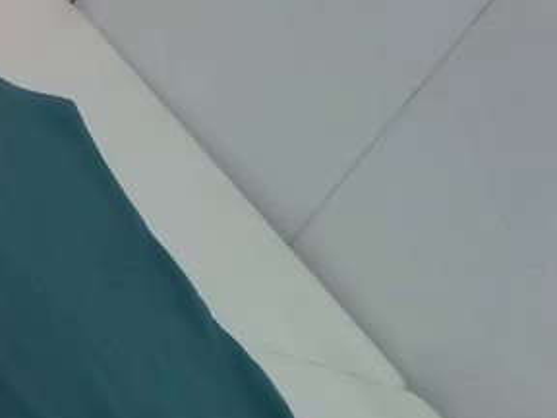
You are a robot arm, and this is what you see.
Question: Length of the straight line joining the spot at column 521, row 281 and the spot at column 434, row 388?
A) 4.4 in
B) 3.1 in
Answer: A)

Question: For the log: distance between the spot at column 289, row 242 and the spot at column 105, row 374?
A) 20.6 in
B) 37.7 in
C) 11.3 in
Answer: A)

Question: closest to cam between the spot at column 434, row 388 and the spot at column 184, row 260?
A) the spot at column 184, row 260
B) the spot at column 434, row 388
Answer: A)

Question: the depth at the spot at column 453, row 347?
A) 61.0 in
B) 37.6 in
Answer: B)

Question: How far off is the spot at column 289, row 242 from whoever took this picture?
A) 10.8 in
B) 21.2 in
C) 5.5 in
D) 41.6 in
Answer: D)

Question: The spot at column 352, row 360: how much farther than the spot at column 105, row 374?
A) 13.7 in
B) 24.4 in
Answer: A)

